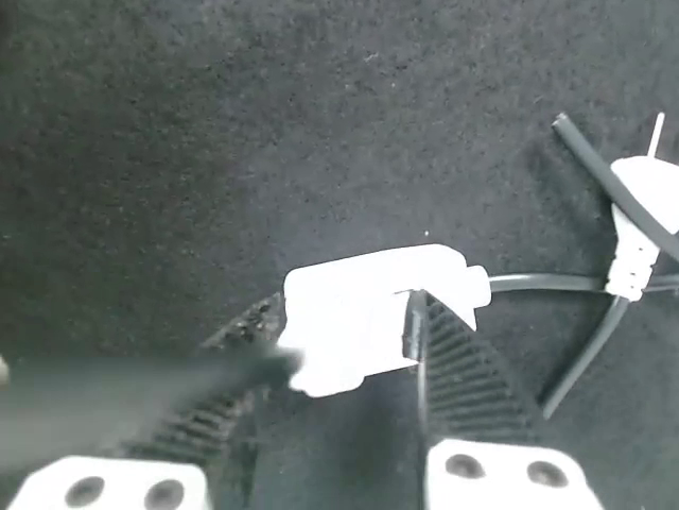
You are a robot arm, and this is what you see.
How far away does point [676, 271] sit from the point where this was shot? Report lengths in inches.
around 6in

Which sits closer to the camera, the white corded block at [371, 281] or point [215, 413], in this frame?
point [215, 413]

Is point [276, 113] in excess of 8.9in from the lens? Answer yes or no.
no

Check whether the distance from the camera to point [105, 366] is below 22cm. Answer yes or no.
yes

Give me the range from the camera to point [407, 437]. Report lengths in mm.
around 152mm

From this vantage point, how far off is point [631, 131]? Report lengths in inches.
around 6in

